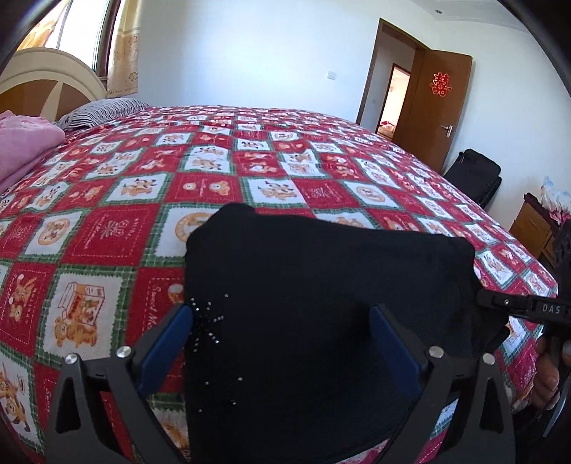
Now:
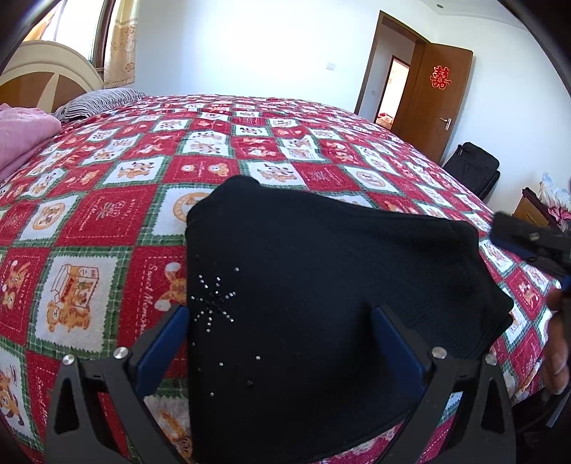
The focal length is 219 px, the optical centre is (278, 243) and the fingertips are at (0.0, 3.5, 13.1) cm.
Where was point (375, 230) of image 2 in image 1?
[372, 248]
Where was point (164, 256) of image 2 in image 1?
[167, 277]
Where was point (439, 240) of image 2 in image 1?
[436, 255]
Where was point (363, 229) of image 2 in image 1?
[360, 248]
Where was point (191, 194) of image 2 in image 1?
[192, 214]
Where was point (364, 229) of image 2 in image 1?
[360, 248]
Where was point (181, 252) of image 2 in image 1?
[183, 274]
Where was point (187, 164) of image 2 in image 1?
[188, 182]
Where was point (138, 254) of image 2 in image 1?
[142, 275]
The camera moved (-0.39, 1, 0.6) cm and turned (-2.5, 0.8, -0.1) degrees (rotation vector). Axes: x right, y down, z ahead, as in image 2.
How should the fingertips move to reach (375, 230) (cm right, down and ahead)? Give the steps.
Same point in image 1: (372, 248)
Lens distortion: too large to triangulate
Depth ≈ 15.3 cm
Right of the camera ≈ 7.3 cm
Down from the camera ≈ -1.0 cm
From the fingertips = (right, down, depth) − fingertips = (7.3, -1.0, 15.3) − (0.0, 3.5, 13.1) = (7.3, -4.5, 2.2) cm
Between the fingers? no
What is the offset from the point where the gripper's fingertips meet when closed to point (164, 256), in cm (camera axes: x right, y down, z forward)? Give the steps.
Same point in image 1: (167, 277)
Lens distortion: too large to triangulate
Depth ≈ 14.2 cm
Right of the camera ≈ -8.2 cm
Down from the camera ≈ 0.9 cm
From the fingertips = (right, down, depth) − fingertips = (-8.2, 0.9, 14.2) − (0.0, 3.5, 13.1) = (-8.2, -2.6, 1.1) cm
Between the fingers? no
